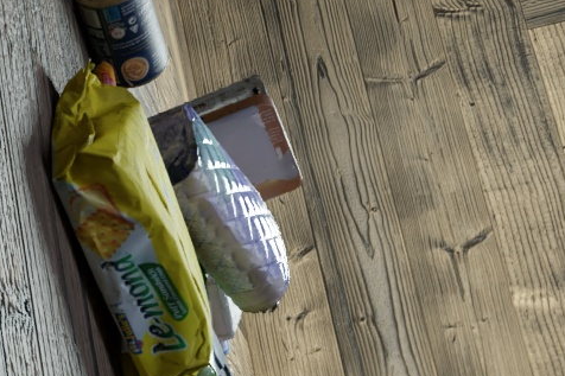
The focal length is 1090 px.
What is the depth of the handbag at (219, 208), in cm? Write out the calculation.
Opposite edges: (187, 104), (264, 311)
Actual span ≈ 21.7 cm
Span in pixels = √((264 - 187)² + (311 - 104)²) = 221 px
Distance = focal length × actual span / span in pixels = 1090 × 21.7 / 221 = 107.0 cm
